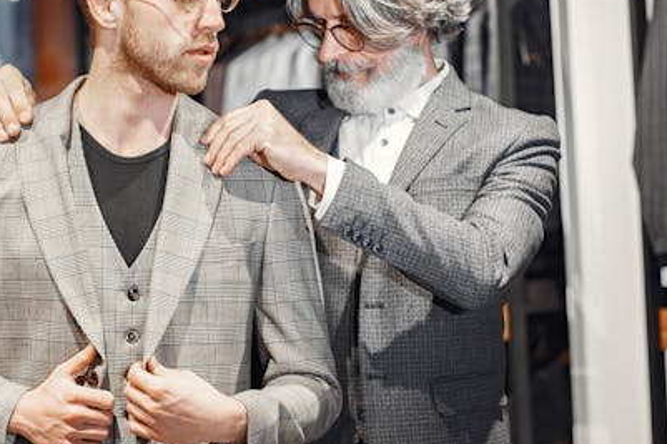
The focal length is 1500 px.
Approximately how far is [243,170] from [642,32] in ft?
6.74

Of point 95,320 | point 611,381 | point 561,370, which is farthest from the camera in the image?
point 561,370

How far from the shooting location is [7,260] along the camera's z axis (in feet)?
6.80

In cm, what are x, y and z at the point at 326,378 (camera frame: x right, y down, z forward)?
(-1, 23, 216)

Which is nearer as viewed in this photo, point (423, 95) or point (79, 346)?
point (79, 346)

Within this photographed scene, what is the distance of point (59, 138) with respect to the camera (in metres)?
2.15

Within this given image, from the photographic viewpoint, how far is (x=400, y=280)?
2.48 meters

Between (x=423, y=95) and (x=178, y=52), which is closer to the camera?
(x=178, y=52)

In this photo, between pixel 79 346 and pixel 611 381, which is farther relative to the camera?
pixel 611 381

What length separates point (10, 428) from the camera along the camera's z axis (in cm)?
197

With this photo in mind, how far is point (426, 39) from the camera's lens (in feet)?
8.54

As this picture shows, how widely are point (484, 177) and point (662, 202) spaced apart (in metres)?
1.54

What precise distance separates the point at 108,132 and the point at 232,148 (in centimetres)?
20

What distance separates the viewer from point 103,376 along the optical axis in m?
2.06

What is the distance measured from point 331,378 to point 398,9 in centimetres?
67

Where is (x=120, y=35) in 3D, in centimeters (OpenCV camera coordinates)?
(-31, -27, 216)

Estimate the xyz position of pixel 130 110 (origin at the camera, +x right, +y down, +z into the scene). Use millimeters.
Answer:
(-298, -164, 2189)

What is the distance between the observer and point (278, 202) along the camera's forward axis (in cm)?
221

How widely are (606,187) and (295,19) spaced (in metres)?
1.64

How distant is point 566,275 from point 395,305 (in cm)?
165

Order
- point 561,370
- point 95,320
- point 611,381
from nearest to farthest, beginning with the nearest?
point 95,320, point 611,381, point 561,370

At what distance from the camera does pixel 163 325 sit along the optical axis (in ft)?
6.73

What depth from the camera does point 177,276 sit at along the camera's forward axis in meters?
2.08
